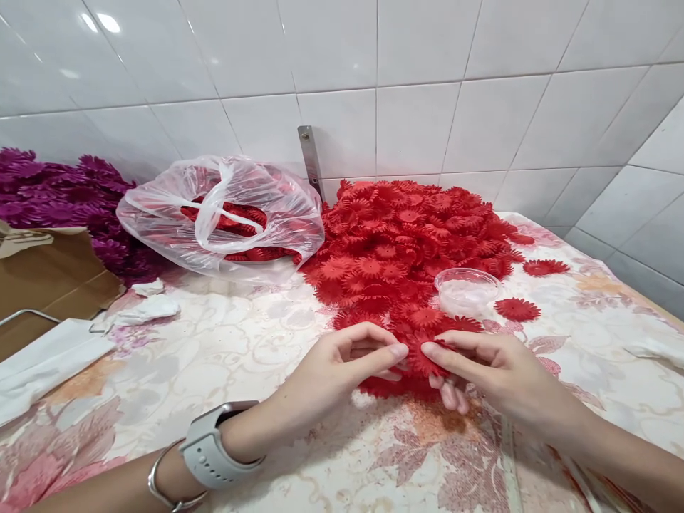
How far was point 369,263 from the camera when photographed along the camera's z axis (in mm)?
313

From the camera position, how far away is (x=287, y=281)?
37.7 centimetres

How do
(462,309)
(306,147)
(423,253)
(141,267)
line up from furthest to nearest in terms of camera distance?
(306,147)
(141,267)
(423,253)
(462,309)

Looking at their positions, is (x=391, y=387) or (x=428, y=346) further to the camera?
(x=391, y=387)

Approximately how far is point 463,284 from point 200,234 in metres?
0.345

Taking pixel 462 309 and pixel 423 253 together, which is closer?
pixel 462 309

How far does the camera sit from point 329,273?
308mm

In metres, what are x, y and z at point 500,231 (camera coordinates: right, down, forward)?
(0.251, -0.053, 0.346)

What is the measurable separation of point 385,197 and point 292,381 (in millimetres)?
322

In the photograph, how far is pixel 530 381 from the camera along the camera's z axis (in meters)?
0.140

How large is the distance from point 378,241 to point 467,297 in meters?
0.171

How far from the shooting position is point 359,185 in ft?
1.148

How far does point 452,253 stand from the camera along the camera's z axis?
1.150 ft

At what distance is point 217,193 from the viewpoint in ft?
1.005

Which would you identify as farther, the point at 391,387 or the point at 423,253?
the point at 423,253

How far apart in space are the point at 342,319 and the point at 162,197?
13.85 inches

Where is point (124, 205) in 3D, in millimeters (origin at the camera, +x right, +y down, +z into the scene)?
(-317, -99, 346)

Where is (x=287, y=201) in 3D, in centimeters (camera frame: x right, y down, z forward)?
(-9.0, -12.0, 38.1)

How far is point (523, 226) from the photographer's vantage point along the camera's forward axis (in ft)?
1.590

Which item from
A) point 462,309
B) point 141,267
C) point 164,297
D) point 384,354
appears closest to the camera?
point 384,354

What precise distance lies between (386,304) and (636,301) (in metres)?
0.329

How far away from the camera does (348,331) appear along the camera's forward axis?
7.56 inches

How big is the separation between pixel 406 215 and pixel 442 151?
0.272 m
